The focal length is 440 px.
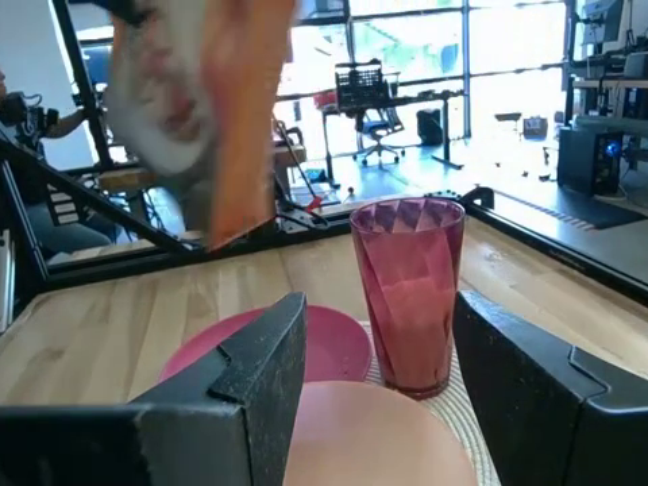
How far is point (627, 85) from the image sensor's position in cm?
284.7

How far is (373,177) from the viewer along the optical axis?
4.225 m

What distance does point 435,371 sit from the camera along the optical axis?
367mm

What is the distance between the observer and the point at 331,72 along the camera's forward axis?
4.210 meters

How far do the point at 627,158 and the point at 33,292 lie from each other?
3.951 m

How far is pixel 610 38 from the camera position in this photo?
3.364 m

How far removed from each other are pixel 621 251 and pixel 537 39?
298.5 cm

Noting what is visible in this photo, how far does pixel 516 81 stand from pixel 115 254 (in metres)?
4.836

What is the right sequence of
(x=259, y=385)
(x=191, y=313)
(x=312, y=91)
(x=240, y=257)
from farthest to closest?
(x=312, y=91)
(x=240, y=257)
(x=191, y=313)
(x=259, y=385)

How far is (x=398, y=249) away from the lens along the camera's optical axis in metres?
0.323

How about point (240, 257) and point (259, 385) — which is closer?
point (259, 385)

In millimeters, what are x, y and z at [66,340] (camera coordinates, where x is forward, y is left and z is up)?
(559, 318, -122)

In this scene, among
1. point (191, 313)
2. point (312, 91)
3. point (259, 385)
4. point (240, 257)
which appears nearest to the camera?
point (259, 385)

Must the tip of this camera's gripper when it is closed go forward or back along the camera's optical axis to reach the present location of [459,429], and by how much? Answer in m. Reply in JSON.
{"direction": "forward", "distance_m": 0.228}

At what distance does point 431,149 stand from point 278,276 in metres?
4.436

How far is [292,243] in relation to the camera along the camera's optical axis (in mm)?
791

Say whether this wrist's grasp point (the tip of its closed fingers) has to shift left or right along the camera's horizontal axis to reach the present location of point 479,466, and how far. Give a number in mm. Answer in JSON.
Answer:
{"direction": "right", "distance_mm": 94}

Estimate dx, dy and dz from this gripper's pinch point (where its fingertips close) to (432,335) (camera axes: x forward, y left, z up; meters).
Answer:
(0.244, -0.072, -0.056)

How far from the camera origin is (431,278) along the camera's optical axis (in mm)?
332

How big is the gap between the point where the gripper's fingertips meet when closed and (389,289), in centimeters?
23.5

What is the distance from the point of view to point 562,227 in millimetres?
2830

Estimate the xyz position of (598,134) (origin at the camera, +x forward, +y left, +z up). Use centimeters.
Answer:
(315.7, -206.2, 81.6)

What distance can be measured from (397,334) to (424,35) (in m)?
4.846

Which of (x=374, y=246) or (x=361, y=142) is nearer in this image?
(x=374, y=246)

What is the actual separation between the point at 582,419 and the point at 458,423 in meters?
0.316

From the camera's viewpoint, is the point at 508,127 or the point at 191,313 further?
the point at 508,127

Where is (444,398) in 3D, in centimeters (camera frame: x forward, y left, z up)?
(37.0, -10.4, -13.4)
